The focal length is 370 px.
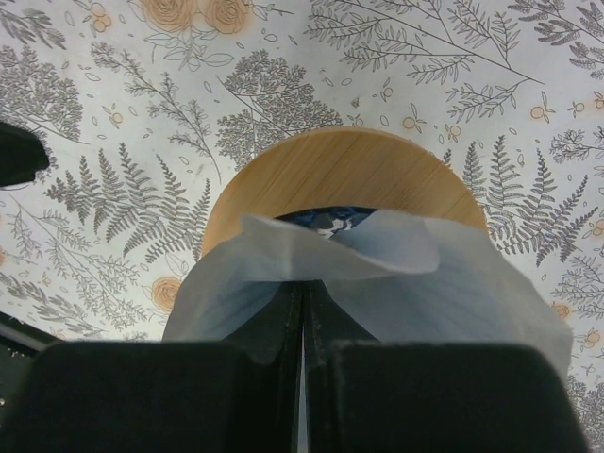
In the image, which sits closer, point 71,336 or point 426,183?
point 426,183

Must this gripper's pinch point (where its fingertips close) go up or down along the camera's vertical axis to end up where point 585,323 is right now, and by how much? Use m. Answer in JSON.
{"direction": "down", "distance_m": 0.061}

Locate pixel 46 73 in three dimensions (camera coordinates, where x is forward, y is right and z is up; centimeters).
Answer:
(27.3, -19.4, 11.8)

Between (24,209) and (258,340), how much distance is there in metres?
0.340

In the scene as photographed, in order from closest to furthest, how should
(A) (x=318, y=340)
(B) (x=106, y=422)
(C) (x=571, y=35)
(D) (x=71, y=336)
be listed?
(B) (x=106, y=422) < (A) (x=318, y=340) < (C) (x=571, y=35) < (D) (x=71, y=336)

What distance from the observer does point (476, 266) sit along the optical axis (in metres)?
0.124

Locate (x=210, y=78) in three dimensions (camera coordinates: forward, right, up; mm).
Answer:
(266, -68, 109)

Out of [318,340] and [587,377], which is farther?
[587,377]

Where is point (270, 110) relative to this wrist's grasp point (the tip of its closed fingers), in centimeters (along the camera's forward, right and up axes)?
(12.2, -2.4, 10.7)

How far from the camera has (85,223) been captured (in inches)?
12.58

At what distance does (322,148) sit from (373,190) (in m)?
0.024

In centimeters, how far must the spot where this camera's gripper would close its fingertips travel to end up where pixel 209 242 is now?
4.1

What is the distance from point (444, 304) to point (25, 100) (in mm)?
331

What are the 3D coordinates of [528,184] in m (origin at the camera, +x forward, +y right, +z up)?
(0.276, 0.168, 0.035)

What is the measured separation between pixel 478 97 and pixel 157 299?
1.036 ft

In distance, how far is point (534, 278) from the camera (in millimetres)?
305

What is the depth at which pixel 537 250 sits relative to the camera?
0.970 feet

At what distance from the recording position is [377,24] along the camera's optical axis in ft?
0.800

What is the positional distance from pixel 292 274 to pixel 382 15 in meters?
0.207

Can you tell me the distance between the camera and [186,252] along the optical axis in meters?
0.322

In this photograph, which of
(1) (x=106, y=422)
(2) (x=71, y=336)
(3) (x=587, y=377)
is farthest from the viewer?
(2) (x=71, y=336)

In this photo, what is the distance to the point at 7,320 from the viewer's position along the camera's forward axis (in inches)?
14.56

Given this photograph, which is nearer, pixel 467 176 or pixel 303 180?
pixel 303 180

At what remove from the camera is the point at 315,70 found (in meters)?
0.258

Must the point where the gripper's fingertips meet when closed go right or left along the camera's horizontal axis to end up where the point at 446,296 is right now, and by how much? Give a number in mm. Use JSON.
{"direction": "right", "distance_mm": 50}

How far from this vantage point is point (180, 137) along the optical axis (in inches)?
11.17

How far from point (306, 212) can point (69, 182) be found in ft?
0.843
